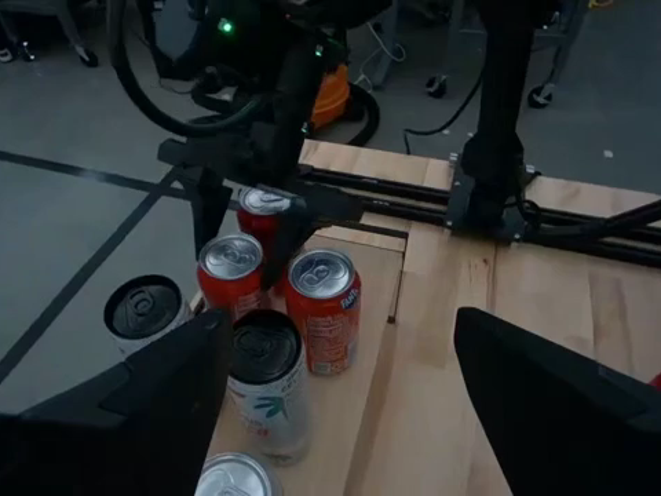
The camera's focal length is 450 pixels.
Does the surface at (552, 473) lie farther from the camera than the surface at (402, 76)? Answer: No.
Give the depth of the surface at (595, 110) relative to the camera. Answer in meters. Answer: 2.56
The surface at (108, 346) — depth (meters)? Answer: 1.55
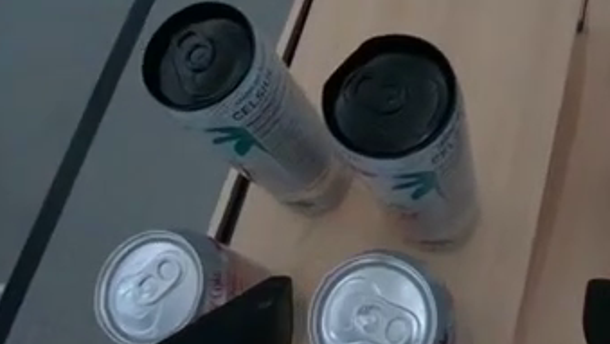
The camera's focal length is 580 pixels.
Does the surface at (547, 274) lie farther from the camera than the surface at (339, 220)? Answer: Yes.
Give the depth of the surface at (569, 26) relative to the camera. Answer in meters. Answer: 0.38
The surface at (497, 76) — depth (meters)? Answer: 0.38
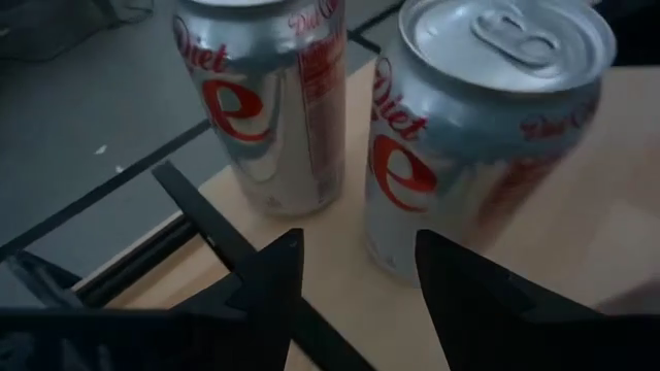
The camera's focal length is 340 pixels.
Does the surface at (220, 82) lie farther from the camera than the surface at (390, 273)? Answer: No.
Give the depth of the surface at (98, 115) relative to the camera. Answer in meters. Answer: 1.66
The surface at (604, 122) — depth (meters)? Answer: 0.23
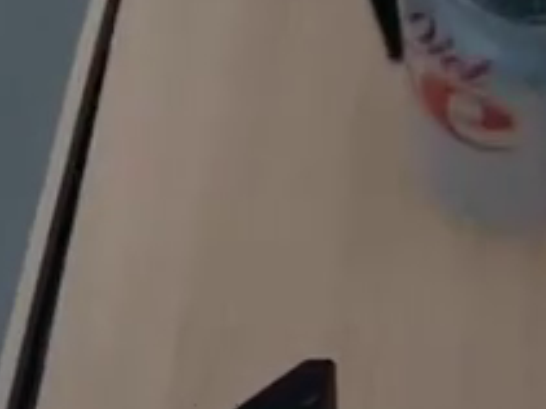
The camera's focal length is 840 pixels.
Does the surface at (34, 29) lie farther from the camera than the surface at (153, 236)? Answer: Yes.
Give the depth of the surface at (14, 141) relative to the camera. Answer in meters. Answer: 1.53
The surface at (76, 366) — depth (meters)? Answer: 0.32
